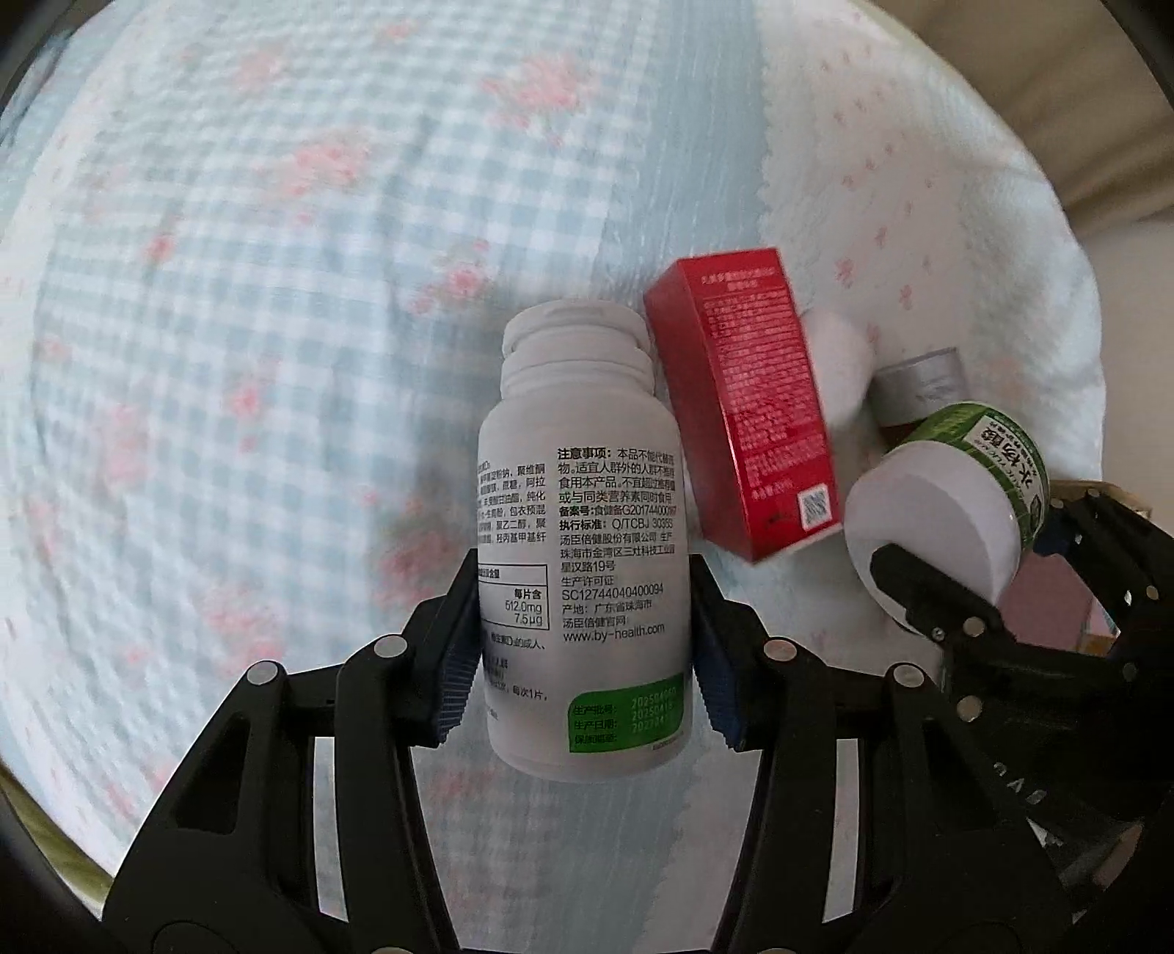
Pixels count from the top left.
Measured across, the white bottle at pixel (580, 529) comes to 4.9 cm.
